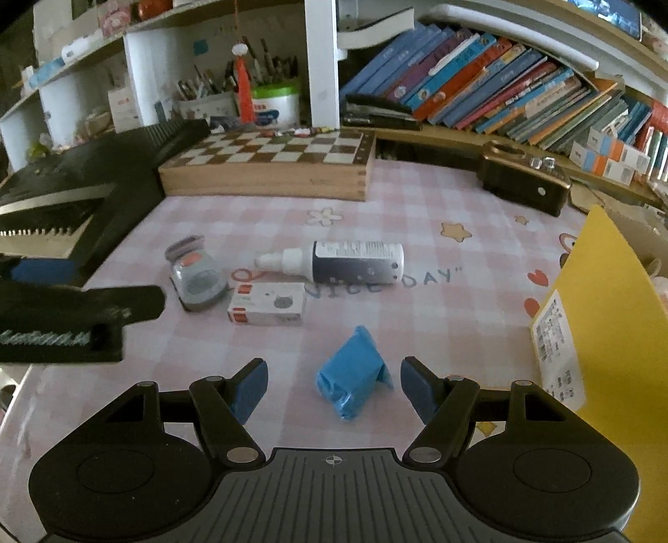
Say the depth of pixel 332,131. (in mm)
It's about 406 mm away.
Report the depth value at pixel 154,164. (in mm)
Depth: 371 mm.
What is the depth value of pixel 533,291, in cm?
That's 24.3 cm.
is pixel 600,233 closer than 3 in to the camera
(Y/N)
N.
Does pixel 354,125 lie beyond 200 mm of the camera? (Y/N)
Y.
